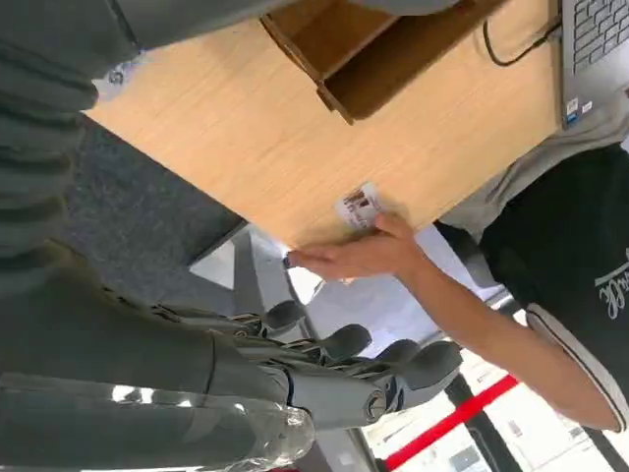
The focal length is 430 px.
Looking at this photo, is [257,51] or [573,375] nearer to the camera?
[257,51]

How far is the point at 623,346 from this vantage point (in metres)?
0.517

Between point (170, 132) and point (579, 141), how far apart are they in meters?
0.603

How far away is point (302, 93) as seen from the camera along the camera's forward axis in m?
0.377

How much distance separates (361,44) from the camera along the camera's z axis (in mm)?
223

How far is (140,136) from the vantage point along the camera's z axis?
0.350 meters

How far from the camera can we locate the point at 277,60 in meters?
0.347

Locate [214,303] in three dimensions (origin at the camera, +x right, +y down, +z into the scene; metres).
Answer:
(-0.391, 0.267, 1.719)

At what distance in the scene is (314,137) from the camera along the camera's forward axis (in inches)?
16.34

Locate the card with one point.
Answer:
[359, 206]

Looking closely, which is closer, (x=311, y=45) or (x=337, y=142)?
(x=311, y=45)

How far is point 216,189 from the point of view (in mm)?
416

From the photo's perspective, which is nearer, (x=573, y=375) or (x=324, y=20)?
(x=324, y=20)

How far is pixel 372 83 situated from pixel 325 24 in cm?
4.5

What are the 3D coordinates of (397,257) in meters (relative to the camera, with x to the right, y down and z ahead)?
(0.106, 0.027, 0.535)

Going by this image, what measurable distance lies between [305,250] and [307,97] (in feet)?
0.680

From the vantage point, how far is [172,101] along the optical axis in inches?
13.40

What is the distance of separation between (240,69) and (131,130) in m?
0.097
